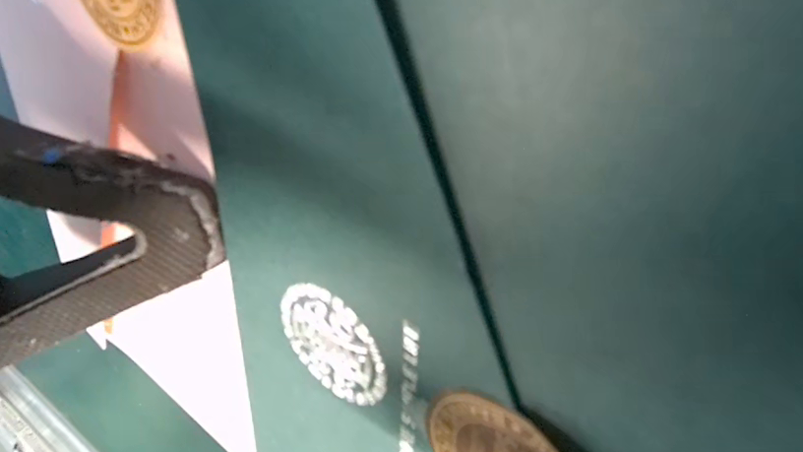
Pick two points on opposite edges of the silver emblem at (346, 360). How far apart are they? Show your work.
Physical span ≈ 2.1 cm
Opposite edges: (290, 287), (378, 402)
Span in the image = √((378 - 290)² + (402 - 287)²) = 145 px
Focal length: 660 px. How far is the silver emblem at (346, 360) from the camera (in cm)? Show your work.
Depth = focal length × physical span / span in the image = 660 × 2.1 / 145 = 9.6 cm
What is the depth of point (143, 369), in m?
0.18
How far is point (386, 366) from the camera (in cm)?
9.3
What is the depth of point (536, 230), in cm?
6.5
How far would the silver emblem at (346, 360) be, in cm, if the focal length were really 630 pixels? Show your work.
Depth = focal length × physical span / span in the image = 630 × 2.1 / 145 = 9.1 cm
